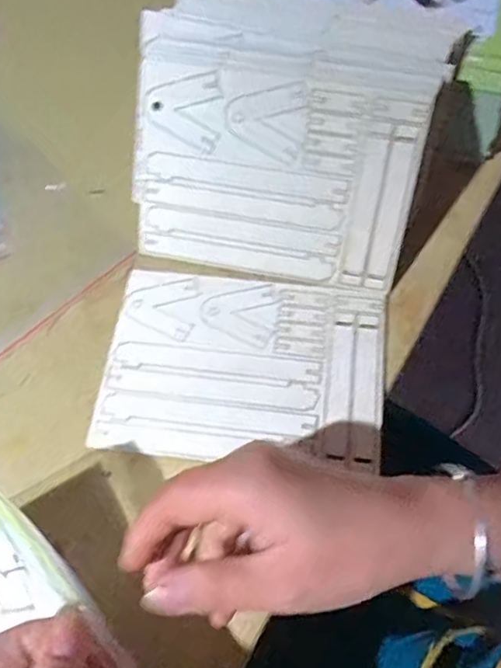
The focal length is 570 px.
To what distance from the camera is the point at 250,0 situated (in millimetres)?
375

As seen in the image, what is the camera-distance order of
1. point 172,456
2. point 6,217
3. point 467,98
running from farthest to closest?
1. point 6,217
2. point 467,98
3. point 172,456

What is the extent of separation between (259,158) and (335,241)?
2.91 inches

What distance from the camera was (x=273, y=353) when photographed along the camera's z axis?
37.8 cm

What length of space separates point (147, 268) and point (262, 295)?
86mm

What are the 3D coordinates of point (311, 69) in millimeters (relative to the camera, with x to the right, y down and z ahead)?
(37, -161, 346)

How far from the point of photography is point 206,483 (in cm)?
25.9

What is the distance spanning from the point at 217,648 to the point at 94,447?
135mm

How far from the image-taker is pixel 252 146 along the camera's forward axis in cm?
36.8

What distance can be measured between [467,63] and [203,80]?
172 millimetres

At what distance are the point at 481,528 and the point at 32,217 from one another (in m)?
0.365

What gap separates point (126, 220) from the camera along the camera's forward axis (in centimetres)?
42.2

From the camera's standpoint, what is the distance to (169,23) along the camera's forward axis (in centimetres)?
36.6

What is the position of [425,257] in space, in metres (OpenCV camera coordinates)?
(0.121, -0.053, 0.393)

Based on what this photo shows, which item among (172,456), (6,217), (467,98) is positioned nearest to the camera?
(172,456)

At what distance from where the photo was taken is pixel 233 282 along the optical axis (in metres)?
0.401

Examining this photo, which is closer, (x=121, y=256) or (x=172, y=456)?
(x=172, y=456)

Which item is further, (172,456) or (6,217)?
(6,217)

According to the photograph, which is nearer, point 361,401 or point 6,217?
point 361,401

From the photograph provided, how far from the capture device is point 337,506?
0.831 feet

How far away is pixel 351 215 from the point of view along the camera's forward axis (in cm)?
37.5

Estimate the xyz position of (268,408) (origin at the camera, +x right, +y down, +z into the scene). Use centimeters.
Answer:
(1.1, 4.8, 36.1)
